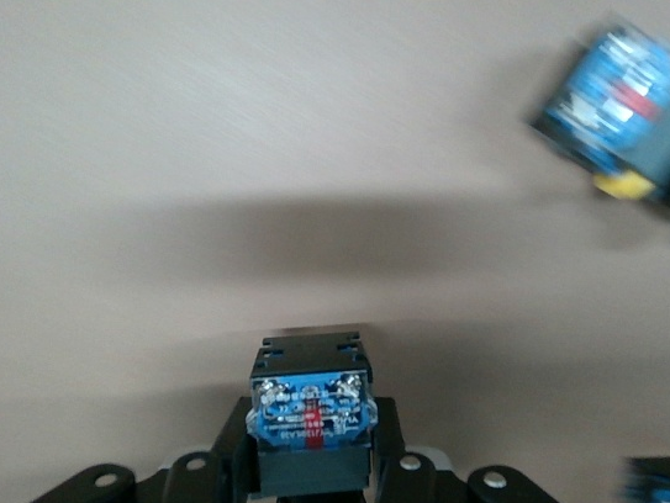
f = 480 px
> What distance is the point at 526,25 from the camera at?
Close to 15.9 cm.
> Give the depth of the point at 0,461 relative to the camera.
It's 18.0 cm away.
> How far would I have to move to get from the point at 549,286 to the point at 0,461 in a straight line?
Close to 21.4 cm.
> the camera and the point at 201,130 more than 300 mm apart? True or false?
false
